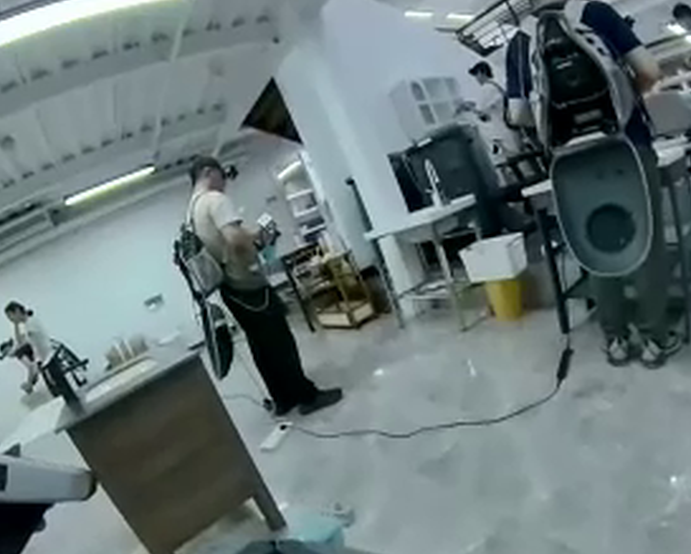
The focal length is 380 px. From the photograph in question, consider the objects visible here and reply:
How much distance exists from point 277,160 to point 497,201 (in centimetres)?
341.6

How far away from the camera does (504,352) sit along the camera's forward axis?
1948mm

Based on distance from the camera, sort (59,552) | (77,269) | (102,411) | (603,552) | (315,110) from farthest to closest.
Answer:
(77,269), (315,110), (59,552), (102,411), (603,552)

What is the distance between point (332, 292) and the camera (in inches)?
153.57

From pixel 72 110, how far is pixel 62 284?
6.600 feet

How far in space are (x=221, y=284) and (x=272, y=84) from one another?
289.9 cm

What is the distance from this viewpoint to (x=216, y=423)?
1.095 m

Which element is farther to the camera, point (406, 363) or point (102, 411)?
point (406, 363)

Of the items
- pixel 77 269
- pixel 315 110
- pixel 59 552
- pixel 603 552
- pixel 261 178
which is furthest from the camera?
pixel 261 178

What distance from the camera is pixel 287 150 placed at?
18.127ft

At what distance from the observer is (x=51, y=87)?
7.312 ft

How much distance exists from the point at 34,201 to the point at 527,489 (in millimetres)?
5050

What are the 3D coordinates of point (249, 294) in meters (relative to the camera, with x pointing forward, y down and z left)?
(1.979, 0.086, 0.503)

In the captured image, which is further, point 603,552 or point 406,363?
point 406,363

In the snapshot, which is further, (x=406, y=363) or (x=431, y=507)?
(x=406, y=363)

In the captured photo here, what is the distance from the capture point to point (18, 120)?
2427 mm

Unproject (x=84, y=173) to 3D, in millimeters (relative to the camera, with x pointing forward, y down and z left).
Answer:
(3583, -1228, 2728)

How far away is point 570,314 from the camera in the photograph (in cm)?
208.0

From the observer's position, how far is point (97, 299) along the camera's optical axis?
389.3 centimetres

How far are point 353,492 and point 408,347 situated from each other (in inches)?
51.49

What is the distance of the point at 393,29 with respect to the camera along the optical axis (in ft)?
14.105

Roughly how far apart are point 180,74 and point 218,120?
3.548ft

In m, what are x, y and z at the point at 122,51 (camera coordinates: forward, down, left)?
(2.516, -1.795, 1.606)
